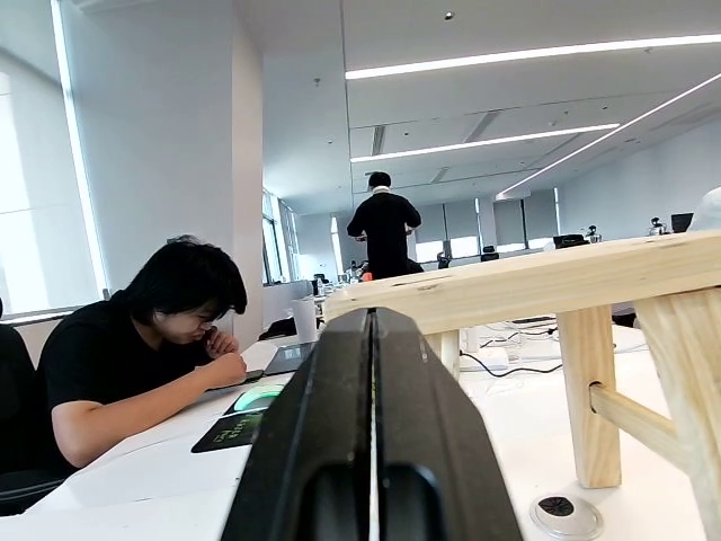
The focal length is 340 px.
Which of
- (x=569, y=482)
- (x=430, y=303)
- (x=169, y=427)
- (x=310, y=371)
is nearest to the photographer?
(x=310, y=371)

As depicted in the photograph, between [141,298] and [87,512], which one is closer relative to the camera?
[87,512]

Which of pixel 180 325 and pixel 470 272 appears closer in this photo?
pixel 470 272

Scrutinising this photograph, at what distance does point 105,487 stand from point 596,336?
24.47 inches

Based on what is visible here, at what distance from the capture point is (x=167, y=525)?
366 millimetres

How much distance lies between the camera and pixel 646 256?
6.37 inches

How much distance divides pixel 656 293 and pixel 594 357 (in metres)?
0.163

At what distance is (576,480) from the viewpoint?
0.353 metres

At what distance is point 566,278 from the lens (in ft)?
0.498

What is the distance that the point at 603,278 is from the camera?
0.518 feet

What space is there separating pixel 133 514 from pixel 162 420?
0.999ft

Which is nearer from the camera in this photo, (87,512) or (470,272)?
(470,272)

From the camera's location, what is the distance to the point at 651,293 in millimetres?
164

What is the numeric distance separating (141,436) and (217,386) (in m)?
0.178

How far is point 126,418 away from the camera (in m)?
0.618

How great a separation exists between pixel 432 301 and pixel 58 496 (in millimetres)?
598

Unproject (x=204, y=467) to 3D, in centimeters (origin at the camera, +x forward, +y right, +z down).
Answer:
(48.3, -23.0, 24.3)

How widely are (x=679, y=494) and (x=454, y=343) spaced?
12.01 inches

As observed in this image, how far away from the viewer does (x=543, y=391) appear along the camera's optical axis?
582mm

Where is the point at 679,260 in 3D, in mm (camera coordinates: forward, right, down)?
(162, 148, -16)

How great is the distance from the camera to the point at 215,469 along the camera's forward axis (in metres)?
0.472

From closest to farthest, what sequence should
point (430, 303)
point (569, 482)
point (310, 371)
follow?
point (310, 371)
point (430, 303)
point (569, 482)

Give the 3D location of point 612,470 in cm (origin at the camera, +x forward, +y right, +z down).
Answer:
(32.9, 23.6, 16.9)
